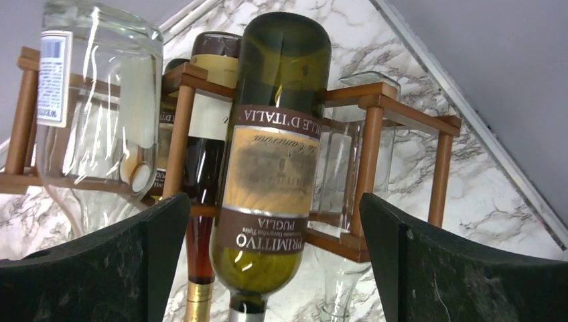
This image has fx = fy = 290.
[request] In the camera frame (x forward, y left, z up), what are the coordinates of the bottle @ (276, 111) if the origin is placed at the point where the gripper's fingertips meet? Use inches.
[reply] (1.9, 0.0, 2.1)
